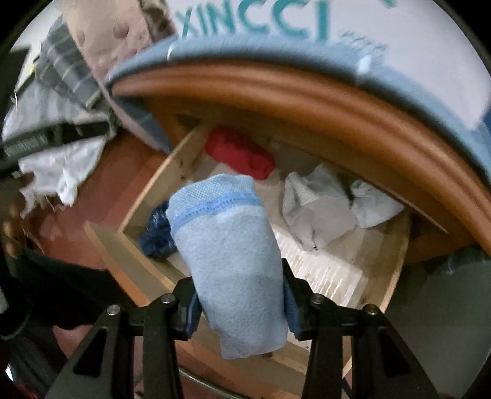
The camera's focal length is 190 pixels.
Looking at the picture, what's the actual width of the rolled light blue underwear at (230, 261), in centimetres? 4.5 cm, roughly.
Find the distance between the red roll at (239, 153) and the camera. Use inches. I'd estimate 10.7 in.
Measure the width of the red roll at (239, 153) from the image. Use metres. Somewhere near 0.057 m.
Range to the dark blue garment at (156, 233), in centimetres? Around 23.9 cm.
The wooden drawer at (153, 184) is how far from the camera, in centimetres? About 27.7 cm from the camera.
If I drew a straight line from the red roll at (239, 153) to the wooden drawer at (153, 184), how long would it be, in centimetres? About 14.4 cm.
